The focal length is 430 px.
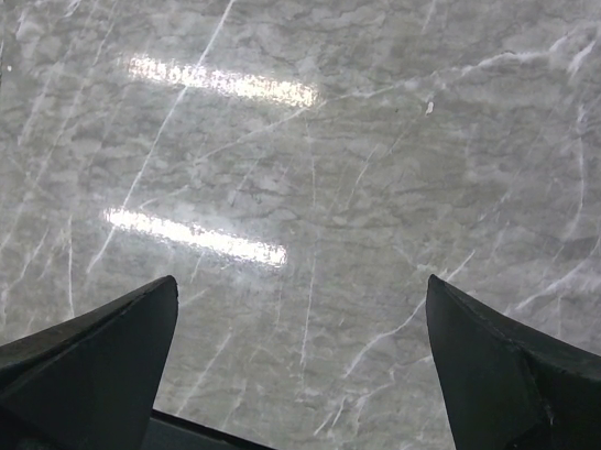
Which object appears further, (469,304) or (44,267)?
(44,267)

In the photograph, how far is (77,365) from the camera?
0.295 feet

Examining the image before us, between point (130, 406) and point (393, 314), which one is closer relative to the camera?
point (130, 406)

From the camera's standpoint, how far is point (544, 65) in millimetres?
263

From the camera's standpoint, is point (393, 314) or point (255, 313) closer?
point (393, 314)

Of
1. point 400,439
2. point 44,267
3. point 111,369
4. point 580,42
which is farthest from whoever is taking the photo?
point 44,267

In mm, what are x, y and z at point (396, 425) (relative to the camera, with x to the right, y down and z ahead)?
(72, 150, 316)

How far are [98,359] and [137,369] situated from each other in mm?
22

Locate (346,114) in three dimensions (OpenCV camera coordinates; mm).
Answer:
(31, -75, 296)

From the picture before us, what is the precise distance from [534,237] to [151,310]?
248 millimetres

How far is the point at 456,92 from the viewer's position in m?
0.277

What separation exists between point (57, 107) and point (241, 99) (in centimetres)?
15.5

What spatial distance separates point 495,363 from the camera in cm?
9.0

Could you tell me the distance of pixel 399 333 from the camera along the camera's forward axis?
0.307 m

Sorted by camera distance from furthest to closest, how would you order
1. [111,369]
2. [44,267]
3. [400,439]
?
[44,267]
[400,439]
[111,369]

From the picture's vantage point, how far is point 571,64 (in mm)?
259

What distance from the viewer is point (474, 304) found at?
0.116 metres

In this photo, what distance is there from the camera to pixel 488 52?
0.270 m

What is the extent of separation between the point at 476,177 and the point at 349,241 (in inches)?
3.74

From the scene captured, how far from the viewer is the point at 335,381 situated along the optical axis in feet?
1.061

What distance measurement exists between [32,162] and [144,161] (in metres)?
0.104

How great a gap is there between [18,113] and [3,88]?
2.3cm

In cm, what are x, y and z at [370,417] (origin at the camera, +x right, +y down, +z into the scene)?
(5.3, 14.6, 32.0)
